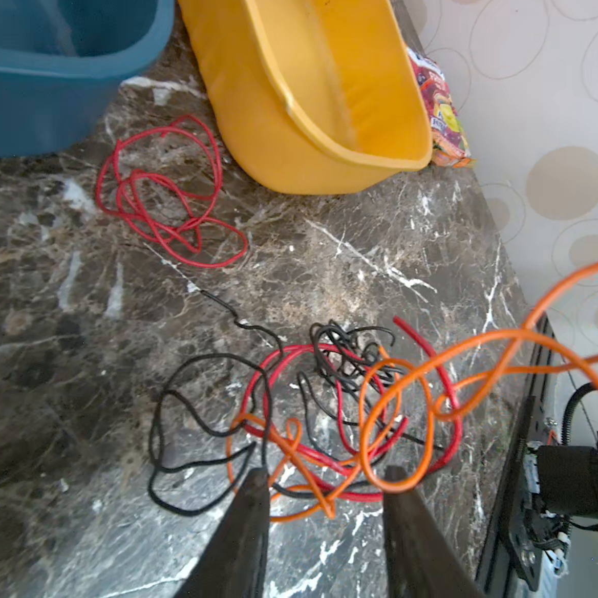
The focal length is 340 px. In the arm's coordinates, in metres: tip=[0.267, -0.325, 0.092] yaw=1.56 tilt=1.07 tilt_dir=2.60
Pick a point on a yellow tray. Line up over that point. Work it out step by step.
Yellow tray: pixel (297, 48)
Going straight down, the gripper lands at: (191, 474)
Offset right in the picture ~ 0.040 m
Offset up in the picture ~ 0.288 m
Picture right, in the arm's axes = (cos(yaw), sin(yaw)) = (cos(1.56), sin(1.56)) = (0.011, 1.000)
Picture up, in the arm's axes = (-sin(yaw), cos(yaw)) = (-1.000, 0.011)
Move = offset right * picture right + offset up * picture up = 0.040 * (0.011, 1.000) + 0.288 * (-1.000, 0.011) = (-0.288, 0.043) m
New position = tip + move = (0.267, -0.325) + (-0.288, 0.043) = (-0.021, -0.282) m
Length of the move = sqrt((-0.288)**2 + 0.043**2) = 0.291 m
Lined up already (within 0.02 m)? 0.291 >= 0.02, so no
